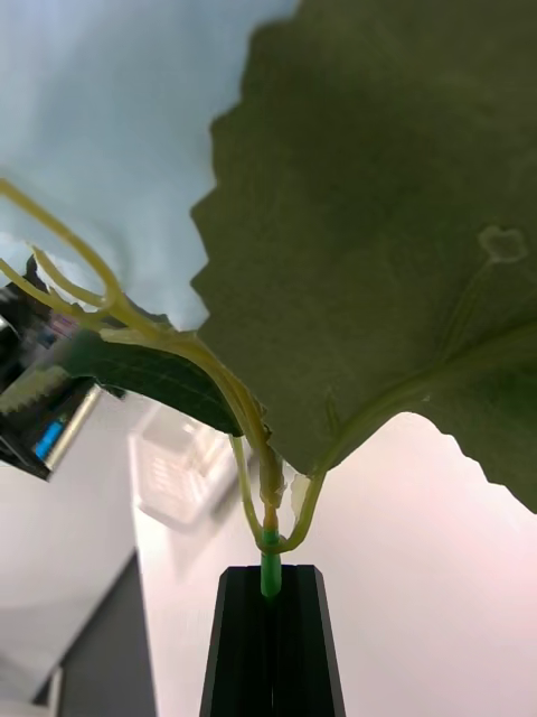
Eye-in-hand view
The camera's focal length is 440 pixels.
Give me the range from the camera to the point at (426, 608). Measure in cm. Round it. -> 35
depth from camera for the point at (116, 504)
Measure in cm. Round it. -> 254
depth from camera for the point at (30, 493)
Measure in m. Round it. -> 2.32
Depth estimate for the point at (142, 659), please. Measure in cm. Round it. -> 203
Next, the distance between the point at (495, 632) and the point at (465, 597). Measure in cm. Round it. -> 3
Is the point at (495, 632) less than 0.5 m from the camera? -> Yes.
